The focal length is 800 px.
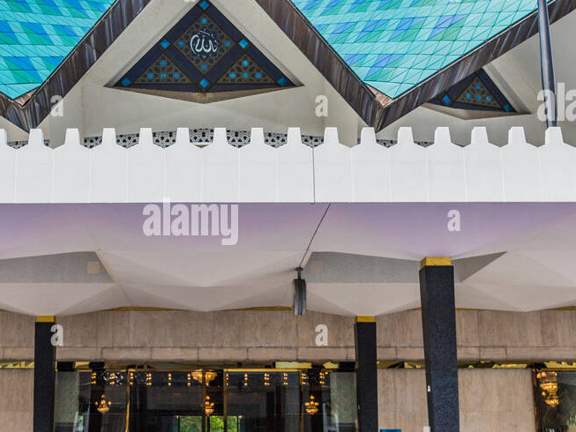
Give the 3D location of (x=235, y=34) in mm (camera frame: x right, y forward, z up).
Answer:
(-1139, 17404, 3883)

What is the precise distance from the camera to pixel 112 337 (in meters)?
17.1

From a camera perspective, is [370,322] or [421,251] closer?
[421,251]

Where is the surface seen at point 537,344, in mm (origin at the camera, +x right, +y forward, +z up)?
(5507, 18453, -2878)

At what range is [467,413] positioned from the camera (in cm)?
1857

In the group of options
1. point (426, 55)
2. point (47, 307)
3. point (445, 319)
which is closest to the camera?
point (445, 319)

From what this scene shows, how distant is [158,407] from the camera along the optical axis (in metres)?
17.3

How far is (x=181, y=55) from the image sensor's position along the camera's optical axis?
17470mm

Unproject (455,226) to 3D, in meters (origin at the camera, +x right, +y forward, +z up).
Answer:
(2.12, 10.59, -0.14)

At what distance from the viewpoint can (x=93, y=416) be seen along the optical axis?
56.1 ft

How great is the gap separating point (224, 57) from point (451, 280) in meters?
8.25

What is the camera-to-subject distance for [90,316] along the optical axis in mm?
17111

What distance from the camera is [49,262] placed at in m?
13.4

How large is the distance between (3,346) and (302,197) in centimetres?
1011

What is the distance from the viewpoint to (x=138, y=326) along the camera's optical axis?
17242 millimetres

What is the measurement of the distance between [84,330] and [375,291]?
21.3 ft

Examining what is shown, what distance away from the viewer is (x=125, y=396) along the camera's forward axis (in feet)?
56.5

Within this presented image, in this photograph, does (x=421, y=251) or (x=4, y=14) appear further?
(x=4, y=14)

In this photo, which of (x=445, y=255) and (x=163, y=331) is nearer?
(x=445, y=255)

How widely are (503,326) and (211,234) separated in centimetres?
1030

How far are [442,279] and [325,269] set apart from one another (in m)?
2.81

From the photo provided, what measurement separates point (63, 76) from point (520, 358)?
11687 mm

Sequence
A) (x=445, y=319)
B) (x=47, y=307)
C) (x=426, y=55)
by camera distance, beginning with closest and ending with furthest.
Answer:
(x=445, y=319) < (x=47, y=307) < (x=426, y=55)
